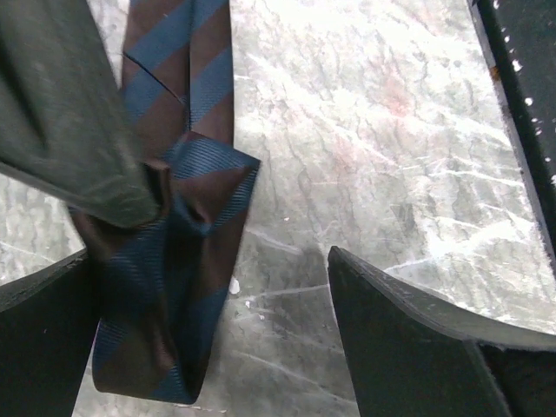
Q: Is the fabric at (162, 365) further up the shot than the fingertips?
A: no
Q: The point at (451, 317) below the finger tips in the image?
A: yes
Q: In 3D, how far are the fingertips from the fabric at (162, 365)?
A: 1.8 inches
